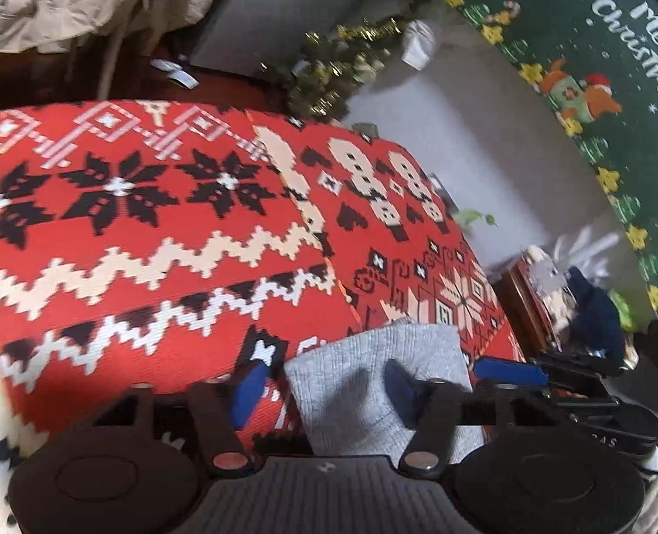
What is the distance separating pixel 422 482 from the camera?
1.98 inches

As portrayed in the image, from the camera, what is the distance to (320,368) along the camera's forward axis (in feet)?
0.524

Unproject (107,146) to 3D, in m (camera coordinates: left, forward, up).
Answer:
(0.146, 0.168, 0.083)

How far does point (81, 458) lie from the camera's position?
1.72 inches

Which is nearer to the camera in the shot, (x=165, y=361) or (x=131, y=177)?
(x=165, y=361)

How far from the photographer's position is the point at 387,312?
26.4 cm

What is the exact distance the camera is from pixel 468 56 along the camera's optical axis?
36.24 inches

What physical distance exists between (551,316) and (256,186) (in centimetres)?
76.7

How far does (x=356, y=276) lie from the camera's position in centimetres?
26.1

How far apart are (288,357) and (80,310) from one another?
0.389ft

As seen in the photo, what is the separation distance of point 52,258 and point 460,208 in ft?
3.833

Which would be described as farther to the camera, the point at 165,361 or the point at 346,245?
the point at 346,245

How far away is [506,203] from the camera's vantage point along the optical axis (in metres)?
0.971

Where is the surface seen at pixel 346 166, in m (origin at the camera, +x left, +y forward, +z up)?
(-0.019, 0.345, 0.111)

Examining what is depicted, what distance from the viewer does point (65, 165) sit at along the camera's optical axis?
14.1cm

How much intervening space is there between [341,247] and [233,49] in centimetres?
128.6

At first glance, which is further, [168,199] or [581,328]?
[581,328]
